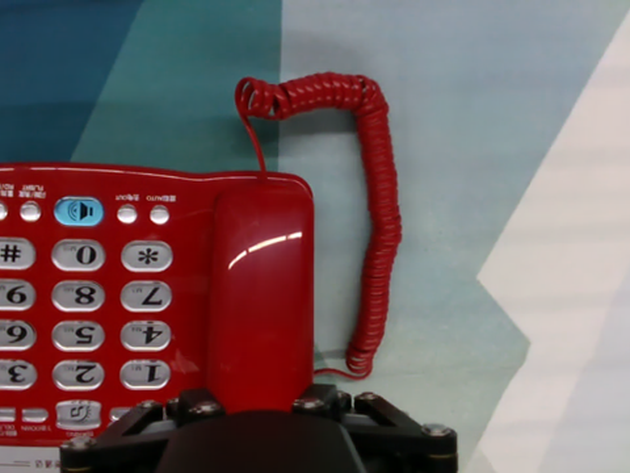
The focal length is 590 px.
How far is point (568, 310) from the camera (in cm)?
33.0
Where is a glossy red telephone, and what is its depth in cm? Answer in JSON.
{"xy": [135, 267], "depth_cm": 26.9}
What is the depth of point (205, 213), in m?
0.271
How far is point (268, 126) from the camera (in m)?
0.288
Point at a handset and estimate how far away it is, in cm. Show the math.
Pixel: (261, 262)
Edges: (210, 295), (313, 295)
Span in the image = 313 - 210 = 103 px
Real span ≈ 4.7 cm
Distance = focal length * real span / span in the image = 590 * 4.7 / 103 = 26.9 cm
